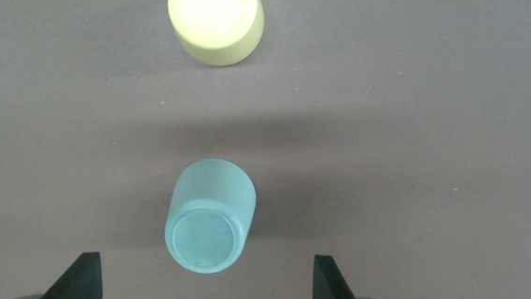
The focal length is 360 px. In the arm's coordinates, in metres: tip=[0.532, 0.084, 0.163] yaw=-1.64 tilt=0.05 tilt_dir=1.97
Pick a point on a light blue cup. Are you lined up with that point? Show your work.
Light blue cup: at (212, 205)
Going straight down, the gripper lands at: (223, 198)
Error right in the picture ≈ -0.007 m
Error up in the picture ≈ -0.001 m
Picture right, in the arm's axes = (cos(yaw), sin(yaw)) = (cos(-1.64), sin(-1.64)) = (-0.069, -0.998)
Picture up, in the arm's axes = (-sin(yaw), cos(yaw)) = (0.998, -0.069)
Move = error right × picture right + error up × picture up = -0.007 × (-0.069, -0.998) + (-0.001) × (0.998, -0.069) = (-0.001, 0.007) m
New position = tip + move = (0.532, 0.084) + (-0.001, 0.007) = (0.531, 0.091) m
Distance to move = √((-0.001)² + 0.007²) = 0.007 m
Lined up (within 0.02 m)? 0.007 < 0.02, so yes
